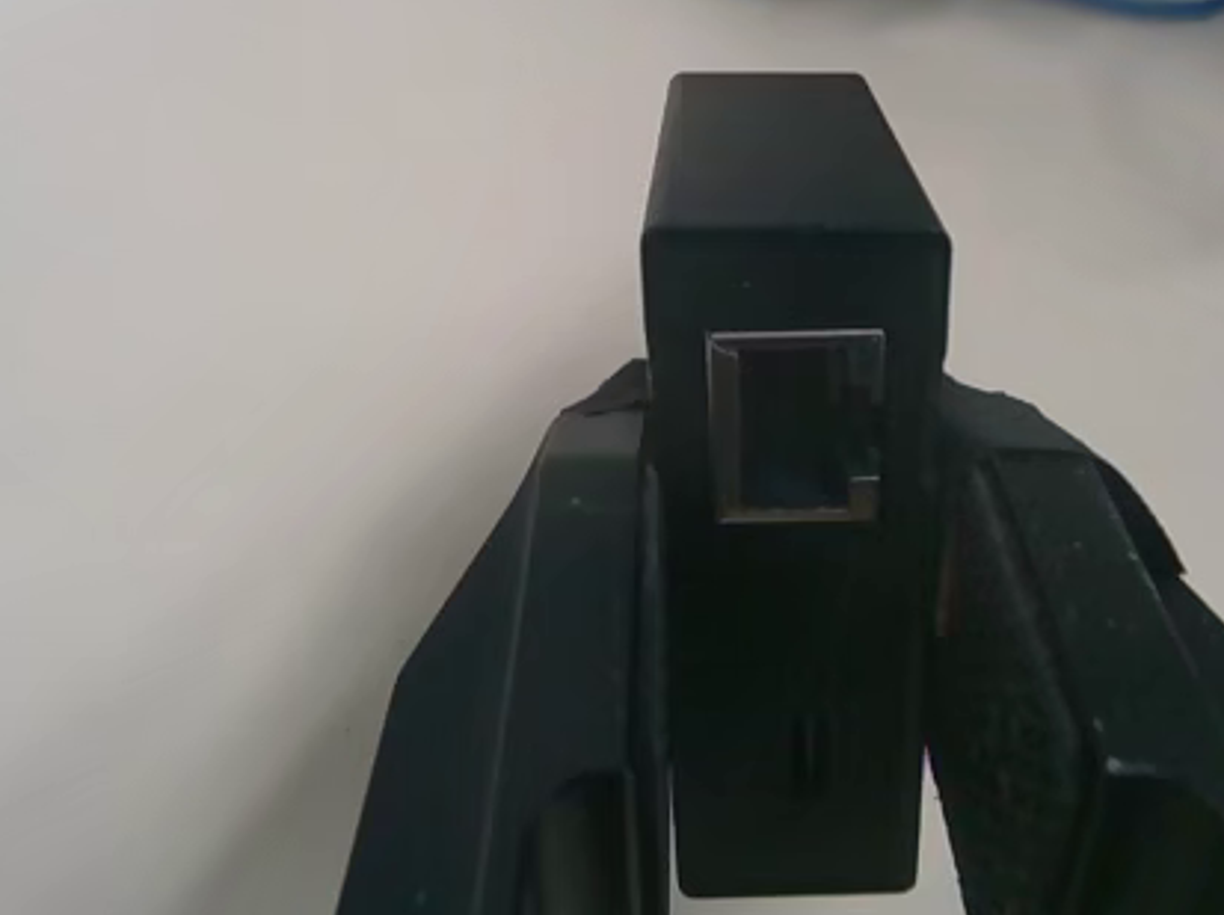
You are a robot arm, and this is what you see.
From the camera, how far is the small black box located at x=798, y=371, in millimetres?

Roughly 78 millimetres from the viewpoint.

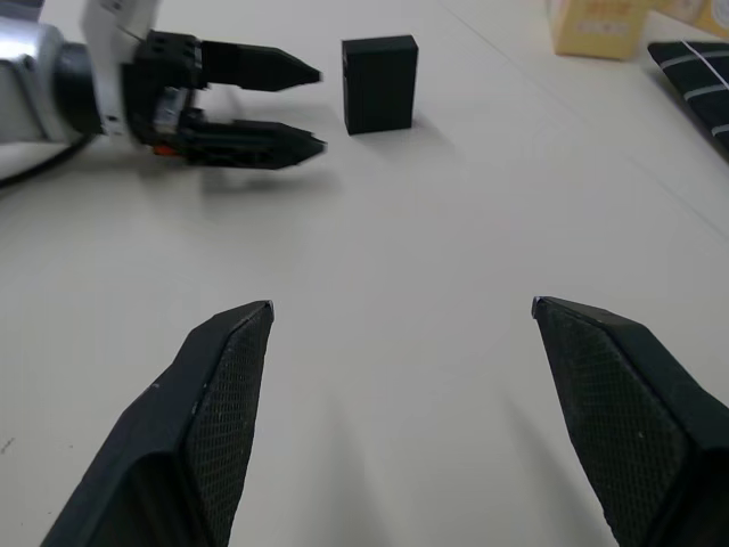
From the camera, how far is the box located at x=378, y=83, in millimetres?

Roughly 286 millimetres from the viewpoint.

